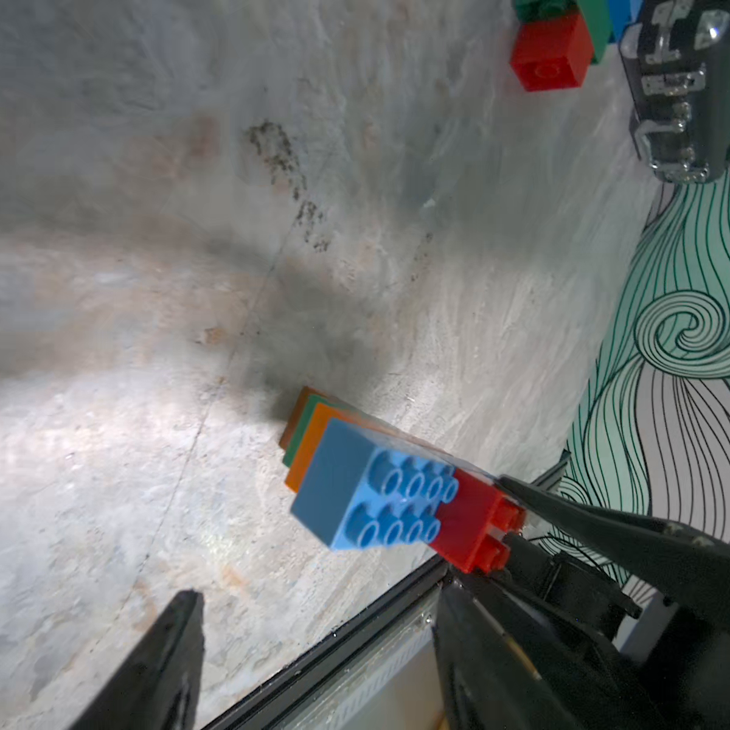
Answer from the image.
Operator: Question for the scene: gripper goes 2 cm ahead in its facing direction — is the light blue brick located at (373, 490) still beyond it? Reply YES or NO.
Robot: YES
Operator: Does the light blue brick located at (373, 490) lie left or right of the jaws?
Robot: right
